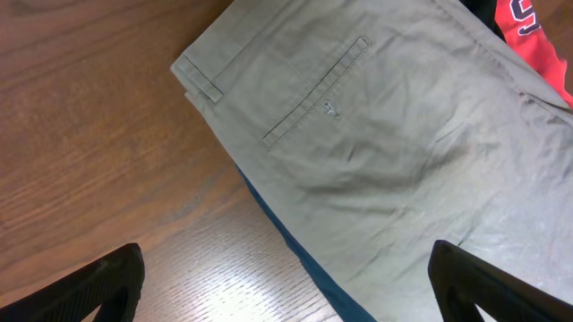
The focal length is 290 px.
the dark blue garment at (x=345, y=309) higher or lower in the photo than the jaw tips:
Lower
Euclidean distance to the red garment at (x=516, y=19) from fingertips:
39 cm
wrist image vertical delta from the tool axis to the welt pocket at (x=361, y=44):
Up by 6 cm
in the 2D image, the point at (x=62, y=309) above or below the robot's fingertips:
Below
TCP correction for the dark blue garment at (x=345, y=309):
Right by 6 cm and down by 20 cm
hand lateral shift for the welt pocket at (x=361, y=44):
Right by 7 cm
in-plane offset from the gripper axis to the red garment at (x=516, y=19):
Right by 25 cm and up by 8 cm
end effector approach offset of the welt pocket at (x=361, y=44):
22 cm
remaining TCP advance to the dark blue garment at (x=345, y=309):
14 cm
